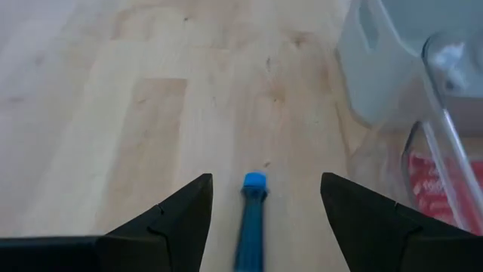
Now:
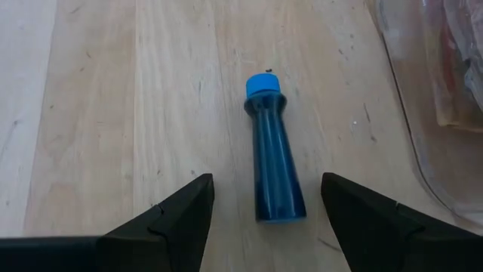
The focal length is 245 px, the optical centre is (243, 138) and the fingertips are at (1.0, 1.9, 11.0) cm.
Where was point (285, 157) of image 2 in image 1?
[259, 234]
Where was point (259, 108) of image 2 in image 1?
[249, 196]
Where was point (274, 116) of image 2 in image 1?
[257, 204]
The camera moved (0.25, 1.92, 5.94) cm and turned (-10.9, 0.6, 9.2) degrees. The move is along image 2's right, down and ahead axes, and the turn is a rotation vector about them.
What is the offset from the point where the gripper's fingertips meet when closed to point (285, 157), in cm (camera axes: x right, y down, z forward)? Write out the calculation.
Same point in image 1: (259, 234)
Lens distortion: small
Without the rotation = (259, 234) rotated by (10.9, -0.6, -9.2) degrees = (266, 180)
Shift in y = 180 - 157 = 23 px
Pixels from centre = 180 - 138 = 42 px
Depth = (focal length * move down - pixels from centre * move ahead) / shift = (245 * 1.92 - 42 * 5.94) / 23 = (470.4 - 249.48) / 23 = 220.92 / 23 = 9.6 cm
Right of the camera = (x - centre x) * depth / focal length = (285 - 243) * 9.6 / 245 = 1.6 cm
Down from the camera = (y - centre y) * depth / focal length = (157 - 138) * 9.6 / 245 = 0.7 cm
From the fingertips = (right, down, depth) - fingertips = (1.6, 0.7, 9.6) - (1.0, 1.9, 11.0) = (0.6, -1.2, -1.4) cm
Would closing now pinch that exact spot? maybe
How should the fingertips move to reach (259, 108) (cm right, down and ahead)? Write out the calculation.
Same point in image 1: (249, 196)
Lens distortion: small
Without the rotation = (249, 196) rotated by (10.9, -0.6, -9.2) degrees = (252, 147)
Shift in y = 147 - 108 = 39 px
Pixels from centre = 147 - 138 = 9 px
Depth = (focal length * move down - pixels from centre * move ahead) / shift = (245 * 1.92 - 9 * 5.94) / 39 = (470.4 - 53.46) / 39 = 416.94 / 39 = 10.7 cm
Right of the camera = (x - centre x) * depth / focal length = (259 - 243) * 10.7 / 245 = 0.7 cm
Down from the camera = (y - centre y) * depth / focal length = (108 - 138) * 10.7 / 245 = -1.3 cm
From the fingertips = (right, down, depth) - fingertips = (0.7, -1.3, 10.7) - (1.0, 1.9, 11.0) = (-0.3, -3.2, -0.3) cm
Would closing now pinch that exact spot? no
